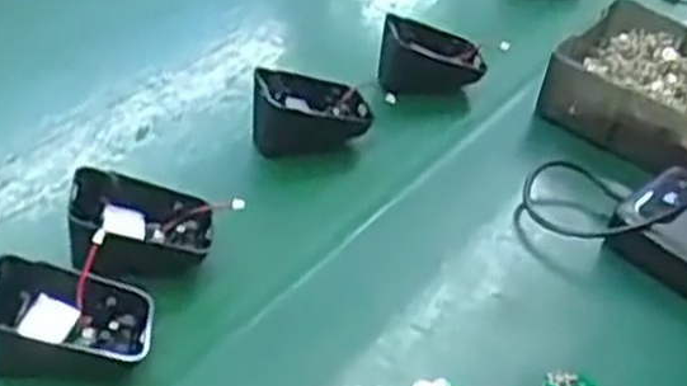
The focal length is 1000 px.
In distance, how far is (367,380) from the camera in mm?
446

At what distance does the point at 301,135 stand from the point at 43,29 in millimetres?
364

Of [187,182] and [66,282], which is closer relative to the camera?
[66,282]

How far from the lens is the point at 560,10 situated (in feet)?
2.78

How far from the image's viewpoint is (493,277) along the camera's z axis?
0.51m

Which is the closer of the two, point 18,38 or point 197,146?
point 197,146

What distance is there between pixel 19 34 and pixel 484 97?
0.39 metres

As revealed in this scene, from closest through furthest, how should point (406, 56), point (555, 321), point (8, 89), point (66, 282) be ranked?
1. point (66, 282)
2. point (555, 321)
3. point (406, 56)
4. point (8, 89)

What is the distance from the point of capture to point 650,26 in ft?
2.19

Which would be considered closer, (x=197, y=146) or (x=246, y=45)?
(x=197, y=146)

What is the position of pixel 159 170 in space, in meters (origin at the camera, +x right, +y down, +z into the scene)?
(-0.103, -0.012, 0.566)

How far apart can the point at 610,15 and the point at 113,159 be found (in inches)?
13.39

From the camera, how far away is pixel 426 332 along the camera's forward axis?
47.2 centimetres

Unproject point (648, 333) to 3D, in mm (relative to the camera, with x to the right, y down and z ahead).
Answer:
(156, 72, 504)

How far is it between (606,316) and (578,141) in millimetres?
147

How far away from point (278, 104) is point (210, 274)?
0.413 feet

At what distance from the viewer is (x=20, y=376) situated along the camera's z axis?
0.43 meters

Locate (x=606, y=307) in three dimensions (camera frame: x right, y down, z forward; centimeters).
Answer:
(13.7, 6.0, 51.3)

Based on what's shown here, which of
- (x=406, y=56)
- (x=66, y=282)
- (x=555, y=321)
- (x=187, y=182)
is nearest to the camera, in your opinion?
(x=66, y=282)

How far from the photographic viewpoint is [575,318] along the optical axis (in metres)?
0.51

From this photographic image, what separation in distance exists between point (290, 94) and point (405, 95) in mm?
83

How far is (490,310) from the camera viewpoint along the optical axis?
1.620 feet

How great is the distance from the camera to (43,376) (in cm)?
43.0
